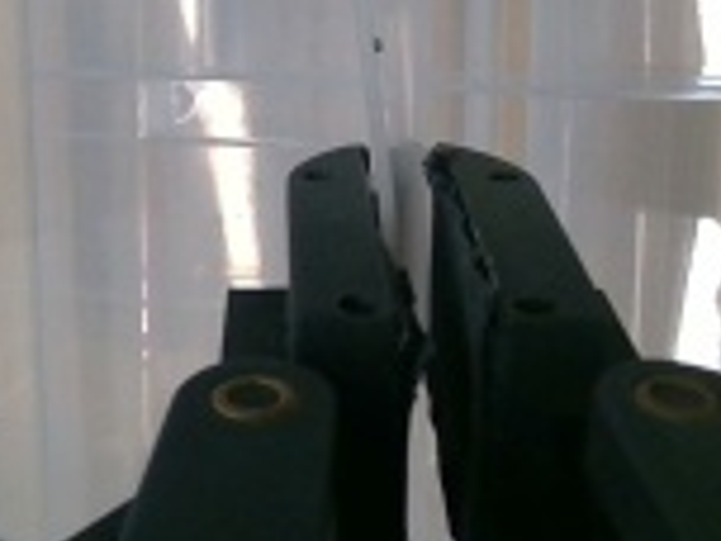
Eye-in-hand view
<question>what's the real distance pixel x=656, y=225 to pixel x=547, y=429
a. 20.6 cm
b. 42.4 cm</question>
<answer>a</answer>
<question>how far away is pixel x=547, y=429 from the camera in this shot
a. 14.4 cm
b. 8.2 cm</question>
<answer>b</answer>
<question>Work out how far pixel x=685, y=211 is from the camera's viewpoint.
a. 27.3 cm
b. 41.1 cm</question>
<answer>a</answer>
<question>From this vantage point, how far off is pixel x=656, y=225?
a. 85.9 cm
b. 48.8 cm
c. 27.7 cm</question>
<answer>c</answer>
<question>How much distance separates the camera from pixel x=239, y=26?
a. 294.6 cm
b. 63.9 cm
c. 29.8 cm
d. 137.2 cm</question>
<answer>c</answer>
<question>Give me the range from the camera to pixel x=528, y=102.
a. 28.4 cm
b. 14.2 cm
c. 20.1 cm
d. 10.1 cm</question>
<answer>a</answer>
